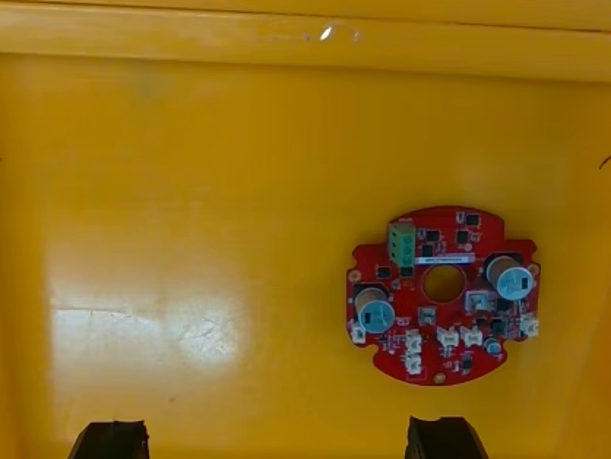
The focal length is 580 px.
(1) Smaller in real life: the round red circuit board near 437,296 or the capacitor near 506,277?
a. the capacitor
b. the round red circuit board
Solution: a.
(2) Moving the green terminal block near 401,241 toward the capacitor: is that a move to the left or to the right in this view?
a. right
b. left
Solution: a.
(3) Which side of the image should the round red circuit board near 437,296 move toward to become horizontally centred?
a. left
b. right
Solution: a.
